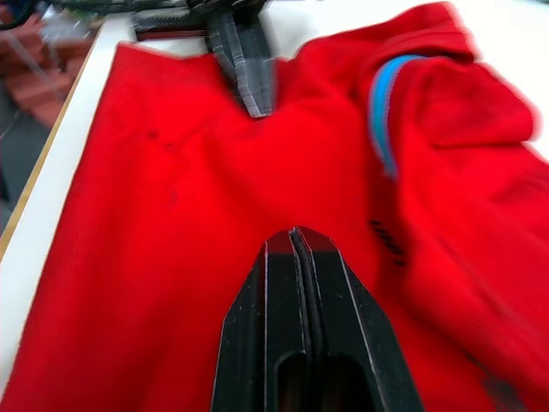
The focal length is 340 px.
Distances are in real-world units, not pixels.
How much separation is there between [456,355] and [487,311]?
14 millimetres

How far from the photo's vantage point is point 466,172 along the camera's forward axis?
143 mm

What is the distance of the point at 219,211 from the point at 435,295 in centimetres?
7.4

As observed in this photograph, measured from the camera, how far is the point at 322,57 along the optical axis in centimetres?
18.1

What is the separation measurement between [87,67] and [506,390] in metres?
0.237

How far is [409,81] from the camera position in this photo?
0.479 ft

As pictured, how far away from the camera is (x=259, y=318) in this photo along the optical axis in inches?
2.43

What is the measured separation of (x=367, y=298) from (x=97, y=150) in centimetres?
12.0

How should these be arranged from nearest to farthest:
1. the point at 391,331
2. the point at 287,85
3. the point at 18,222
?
the point at 391,331
the point at 18,222
the point at 287,85

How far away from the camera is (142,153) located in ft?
0.461

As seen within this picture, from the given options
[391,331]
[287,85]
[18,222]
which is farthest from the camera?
[287,85]

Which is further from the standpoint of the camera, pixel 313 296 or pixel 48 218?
pixel 48 218

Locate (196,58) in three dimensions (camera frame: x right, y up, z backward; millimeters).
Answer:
(-44, 82, -188)

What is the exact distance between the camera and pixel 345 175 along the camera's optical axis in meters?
0.139

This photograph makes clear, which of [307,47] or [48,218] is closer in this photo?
[48,218]

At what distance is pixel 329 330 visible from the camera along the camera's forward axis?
5.8cm

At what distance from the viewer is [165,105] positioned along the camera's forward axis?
0.159 meters

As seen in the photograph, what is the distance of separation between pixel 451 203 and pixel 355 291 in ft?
0.256

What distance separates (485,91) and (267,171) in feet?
0.392

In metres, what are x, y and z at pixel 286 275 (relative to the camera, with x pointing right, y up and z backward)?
(0.002, -0.015, -0.069)

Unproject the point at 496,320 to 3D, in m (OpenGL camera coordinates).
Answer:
(0.057, -0.030, -0.085)

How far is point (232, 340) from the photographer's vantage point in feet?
0.201

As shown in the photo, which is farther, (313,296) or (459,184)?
(459,184)
